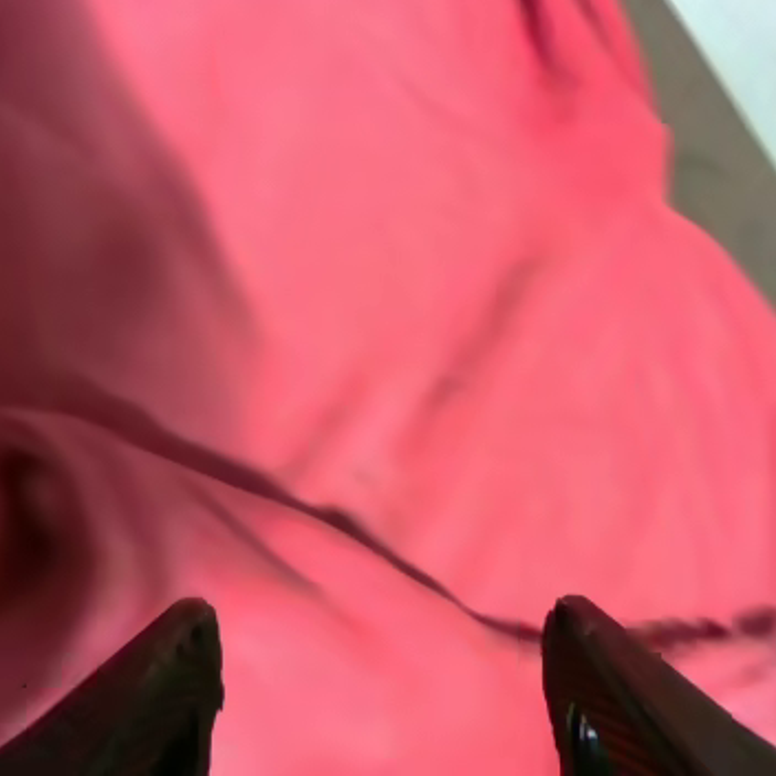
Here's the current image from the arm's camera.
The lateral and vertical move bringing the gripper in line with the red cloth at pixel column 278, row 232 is 2.8 cm left and 2.4 cm up.
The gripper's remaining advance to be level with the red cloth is 11.8 cm.
